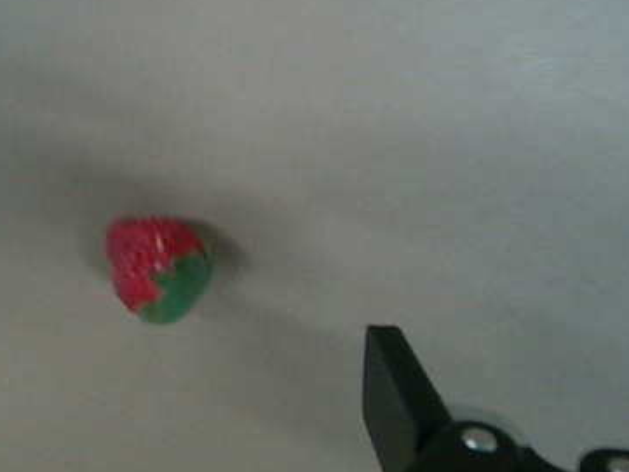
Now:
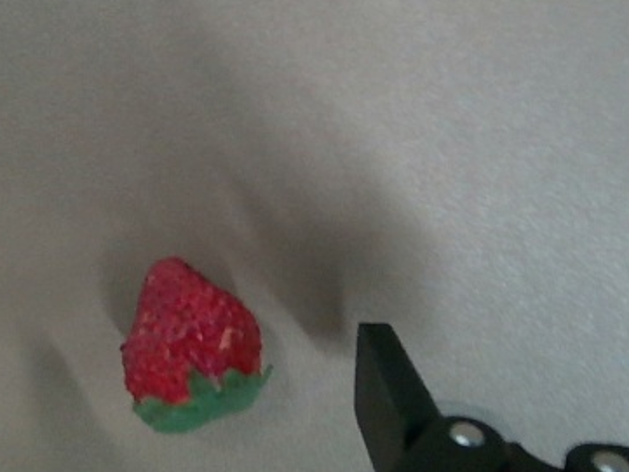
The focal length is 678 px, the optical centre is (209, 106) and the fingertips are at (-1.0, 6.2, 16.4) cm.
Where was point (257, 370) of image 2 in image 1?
[202, 252]
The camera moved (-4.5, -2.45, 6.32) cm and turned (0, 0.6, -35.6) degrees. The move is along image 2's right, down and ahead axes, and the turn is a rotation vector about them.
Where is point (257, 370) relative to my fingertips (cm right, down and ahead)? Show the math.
Match in image 1: (202, 252)
Lens distortion: small
Without the rotation = (202, 252) rotated by (0, -0.6, 35.6) degrees = (112, 219)
Parallax in y = 219 - 370 = -151 px
Pixels from centre = 219 - 106 = 113 px
Depth = (focal length · move down - pixels from centre · move ahead) / parallax = (678 · (-2.45) - 113 · 6.32) / (-151) = (-1661.1 - 714.16) / (-151) = -2375.26 / (-151) = 15.7 cm
Right of the camera = (x - centre x) · depth / focal length = (257 - 209) · 15.7 / 678 = 1.1 cm
Down from the camera = (y - centre y) · depth / focal length = (370 - 106) · 15.7 / 678 = 6.1 cm
Offset = (right, down, depth) - fingertips = (1.1, 6.1, 15.7) - (-1.0, 6.2, 16.4) = (2.1, -0.1, -0.7) cm
Is that point where the fingertips would close? maybe
